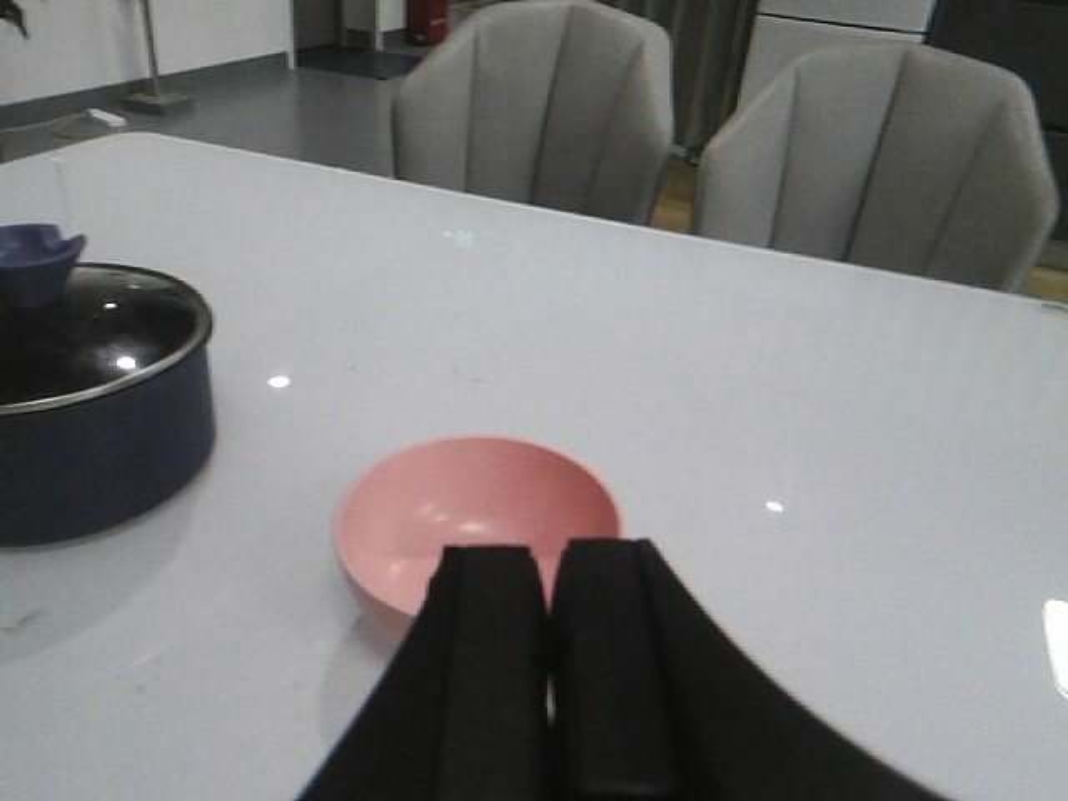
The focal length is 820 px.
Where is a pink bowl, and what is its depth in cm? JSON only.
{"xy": [458, 491], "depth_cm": 43.2}
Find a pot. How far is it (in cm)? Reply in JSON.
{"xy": [105, 387], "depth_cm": 40.3}
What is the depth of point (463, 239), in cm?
84.4
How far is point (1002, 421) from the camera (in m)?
0.60
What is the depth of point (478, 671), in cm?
8.7
